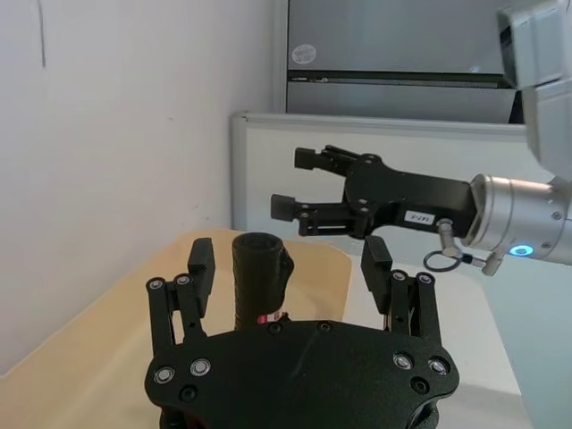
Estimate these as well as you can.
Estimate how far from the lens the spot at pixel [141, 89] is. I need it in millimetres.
500 mm.
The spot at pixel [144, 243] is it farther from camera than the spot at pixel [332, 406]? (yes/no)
Yes.
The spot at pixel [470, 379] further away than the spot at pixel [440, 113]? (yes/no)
No.
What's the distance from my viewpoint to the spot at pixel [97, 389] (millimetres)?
382 mm.
